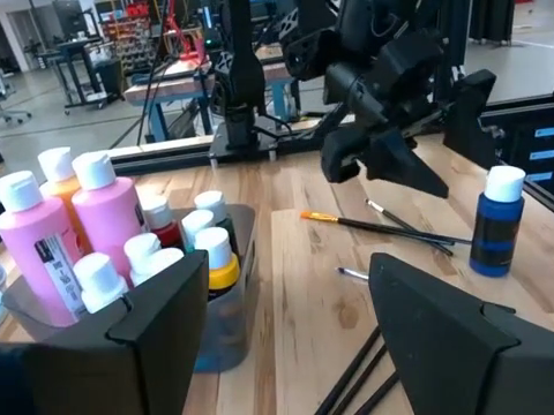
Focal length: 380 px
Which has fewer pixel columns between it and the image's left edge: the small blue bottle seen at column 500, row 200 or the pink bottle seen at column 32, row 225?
the pink bottle

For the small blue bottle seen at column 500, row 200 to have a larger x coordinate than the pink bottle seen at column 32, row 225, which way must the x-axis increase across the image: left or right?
right

